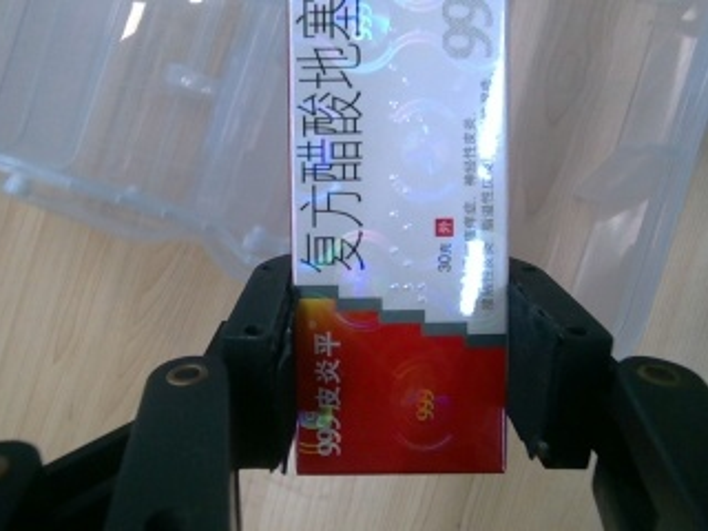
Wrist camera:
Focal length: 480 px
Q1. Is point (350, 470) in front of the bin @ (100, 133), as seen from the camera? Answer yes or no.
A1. yes

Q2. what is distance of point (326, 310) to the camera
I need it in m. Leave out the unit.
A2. 0.09

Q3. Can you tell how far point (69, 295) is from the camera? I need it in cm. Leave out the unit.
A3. 35

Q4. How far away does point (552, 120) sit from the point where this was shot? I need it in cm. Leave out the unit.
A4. 29

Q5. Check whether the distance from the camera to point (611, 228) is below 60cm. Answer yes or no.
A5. yes

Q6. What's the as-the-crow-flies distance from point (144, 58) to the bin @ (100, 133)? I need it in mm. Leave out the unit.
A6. 64

